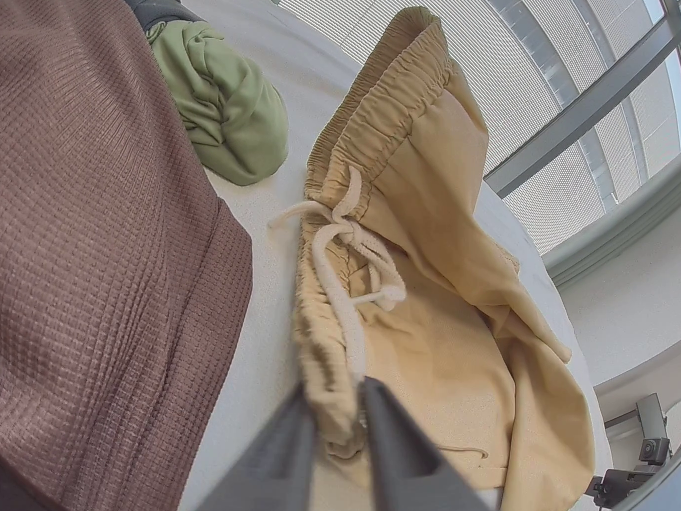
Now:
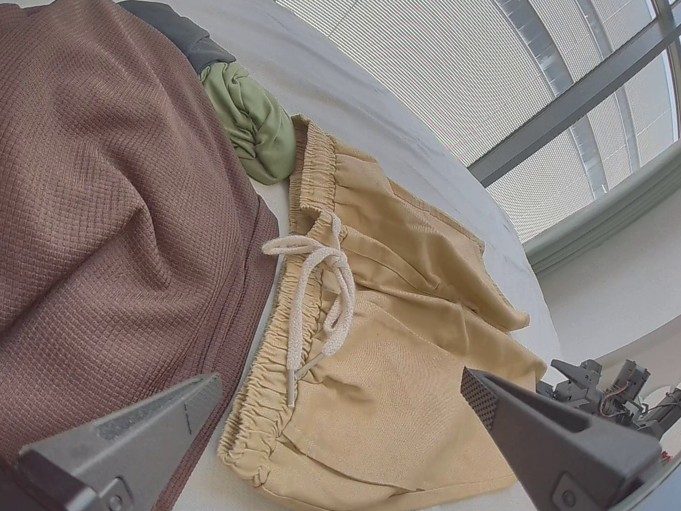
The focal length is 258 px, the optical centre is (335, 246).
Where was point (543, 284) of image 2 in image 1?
[564, 300]
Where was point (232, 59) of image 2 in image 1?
[200, 19]
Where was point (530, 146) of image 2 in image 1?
[544, 155]
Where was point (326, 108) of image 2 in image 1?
[328, 98]
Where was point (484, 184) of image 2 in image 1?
[500, 196]
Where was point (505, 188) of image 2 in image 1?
[517, 202]
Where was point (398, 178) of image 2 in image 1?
hidden
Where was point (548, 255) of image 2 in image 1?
[562, 271]
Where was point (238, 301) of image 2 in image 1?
[153, 407]
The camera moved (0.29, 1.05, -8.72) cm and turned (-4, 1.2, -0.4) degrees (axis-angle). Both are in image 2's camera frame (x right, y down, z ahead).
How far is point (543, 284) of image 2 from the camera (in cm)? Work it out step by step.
Same point in image 1: (564, 300)
Lens distortion: too large to triangulate
Estimated depth ≈ 169.5 cm
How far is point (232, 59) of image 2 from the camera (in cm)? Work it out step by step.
Same point in image 1: (200, 19)
Lens distortion: too large to triangulate
Estimated depth ≈ 21.9 cm
